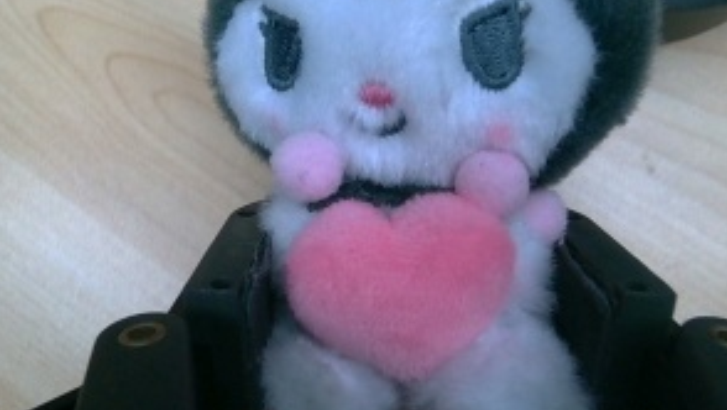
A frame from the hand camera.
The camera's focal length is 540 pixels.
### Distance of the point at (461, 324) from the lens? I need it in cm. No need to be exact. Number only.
6

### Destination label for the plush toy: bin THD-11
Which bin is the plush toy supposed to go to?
THD-11

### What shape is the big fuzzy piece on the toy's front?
A heart

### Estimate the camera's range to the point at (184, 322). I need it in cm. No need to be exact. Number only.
7

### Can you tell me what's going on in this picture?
A soft character toy with a pale face and a dark hood is between the two black jaws of a gripper. It has a fuzzy ornament on its front and small pom-poms around its neck. Behind it is a light surface with a wood grain.

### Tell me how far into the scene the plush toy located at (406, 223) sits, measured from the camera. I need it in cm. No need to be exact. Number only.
6

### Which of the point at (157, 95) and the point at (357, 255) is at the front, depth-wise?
point at (357, 255)

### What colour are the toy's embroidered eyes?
Dark grey

